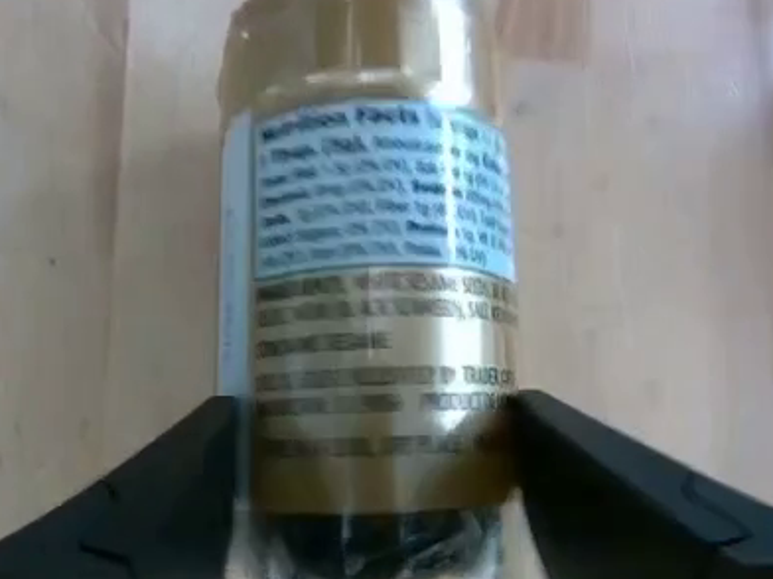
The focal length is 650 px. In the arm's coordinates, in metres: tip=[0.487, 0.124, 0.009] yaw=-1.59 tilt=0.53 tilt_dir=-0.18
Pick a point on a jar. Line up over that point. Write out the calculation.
Jar: at (365, 266)
Where the gripper would land: (389, 431)
Gap right in the image ≈ -0.006 m
Gap up in the image ≈ 0.023 m
Image right, in the arm's axes = (cos(yaw), sin(yaw)) = (cos(-1.59), sin(-1.59)) = (-0.019, -1.000)
Image up, in the arm's axes = (-sin(yaw), cos(yaw)) = (1.000, -0.019)
Move = gap right × image right + gap up × image up = -0.006 × (-0.019, -1.000) + 0.023 × (1.000, -0.019) = (0.023, 0.006) m
Target = tip + move = (0.487, 0.124) + (0.023, 0.006) = (0.510, 0.130) m
Length of the move = √(0.023² + 0.006²) = 0.024 m
Already lined up (within 0.02 m)? 0.024 ≥ 0.02, so no
